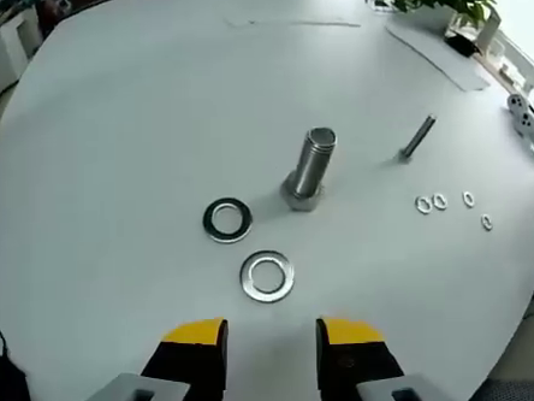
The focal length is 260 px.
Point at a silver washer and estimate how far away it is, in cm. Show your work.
Position in the image: (267, 257)
Opposite edges: (248, 258), (285, 295)
Span in pixels = sqrt((285 - 248)^2 + (295 - 258)^2) = 52 px
Real span: about 3.6 cm
Depth = focal length * real span / span in pixels = 260 * 3.6 / 52 = 18.0 cm
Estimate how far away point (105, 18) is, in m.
0.411
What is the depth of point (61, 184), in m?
0.185
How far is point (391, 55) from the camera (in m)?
0.374
